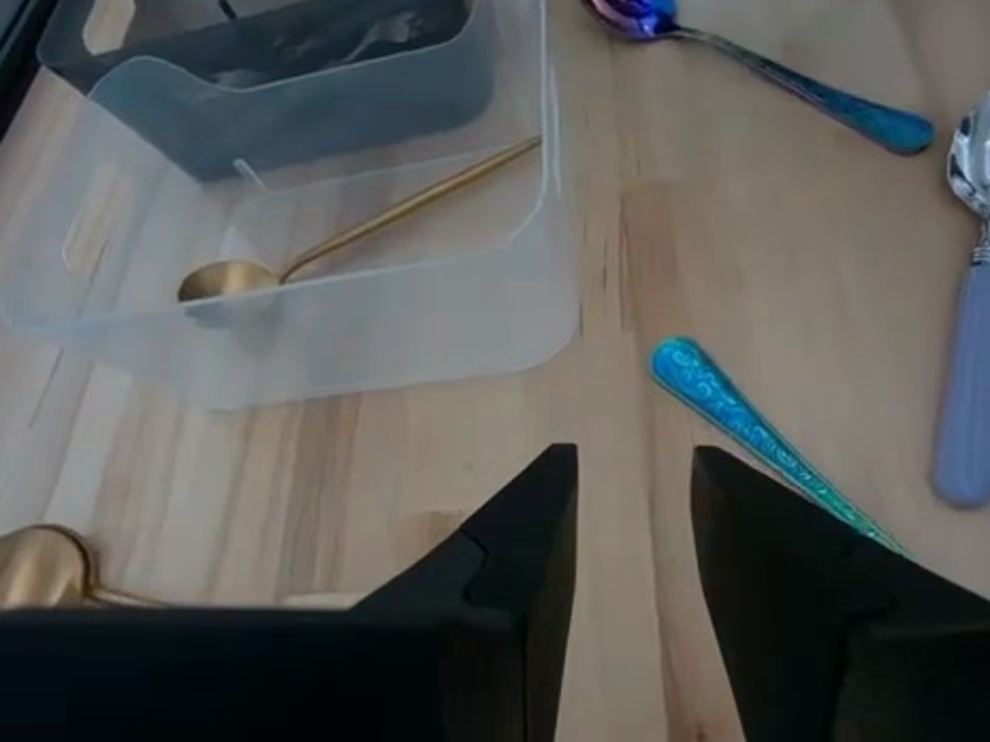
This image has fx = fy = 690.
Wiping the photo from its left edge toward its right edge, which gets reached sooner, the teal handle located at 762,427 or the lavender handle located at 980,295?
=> the teal handle
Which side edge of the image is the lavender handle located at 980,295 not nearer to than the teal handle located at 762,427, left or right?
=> left
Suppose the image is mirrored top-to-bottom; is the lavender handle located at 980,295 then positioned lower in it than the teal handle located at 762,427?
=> yes
